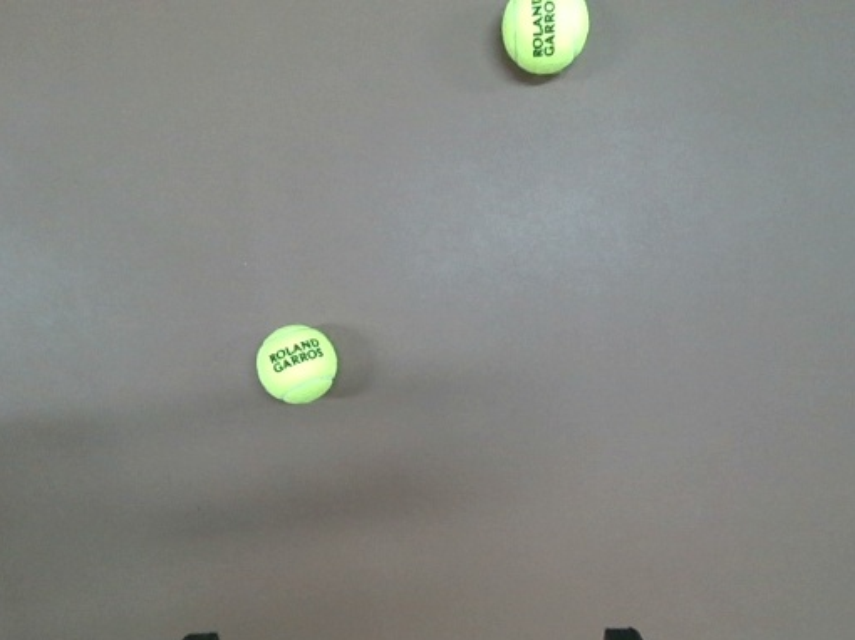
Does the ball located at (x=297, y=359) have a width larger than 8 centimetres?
No.
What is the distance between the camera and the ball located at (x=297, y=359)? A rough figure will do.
Around 0.54 metres.
